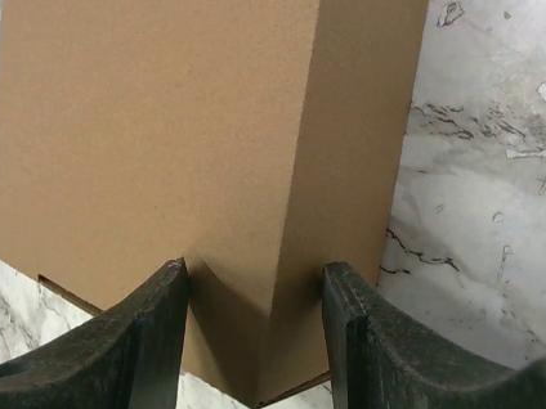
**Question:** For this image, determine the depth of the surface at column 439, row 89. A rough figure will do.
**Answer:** 17 centimeters

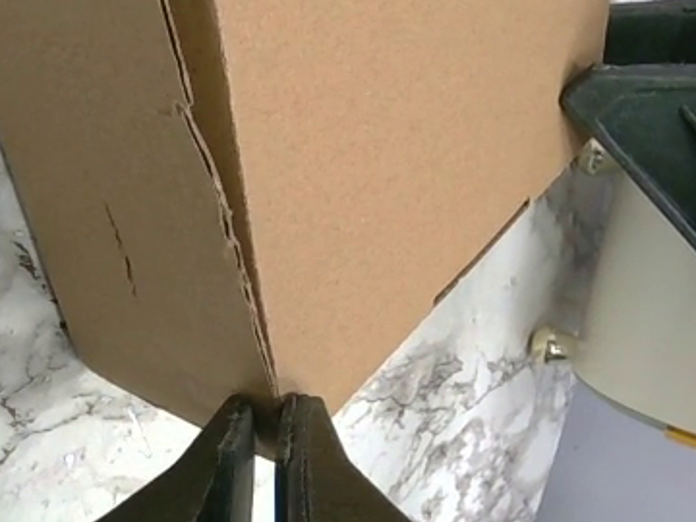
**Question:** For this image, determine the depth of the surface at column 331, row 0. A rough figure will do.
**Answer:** 12 centimeters

